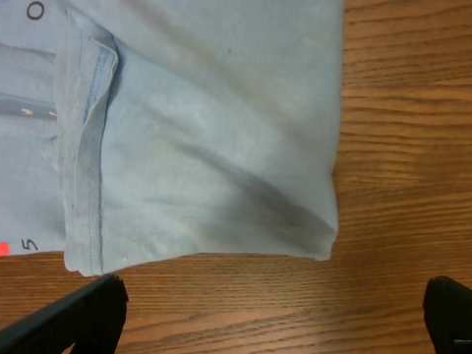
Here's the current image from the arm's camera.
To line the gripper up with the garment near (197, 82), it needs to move 56 millimetres to the left.
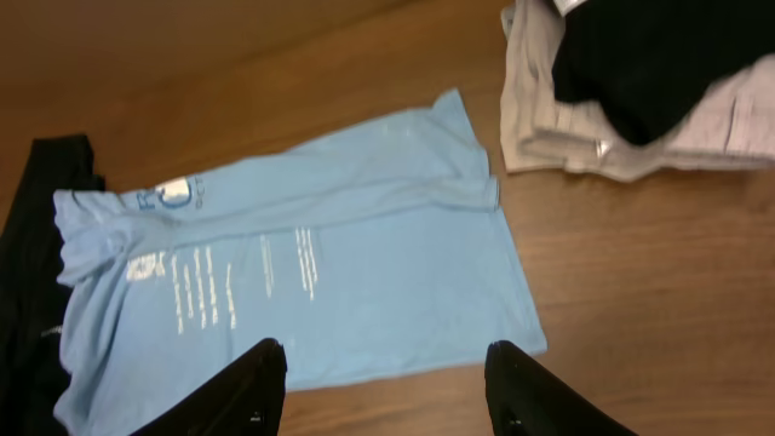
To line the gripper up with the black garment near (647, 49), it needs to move 217 millimetres to the right.
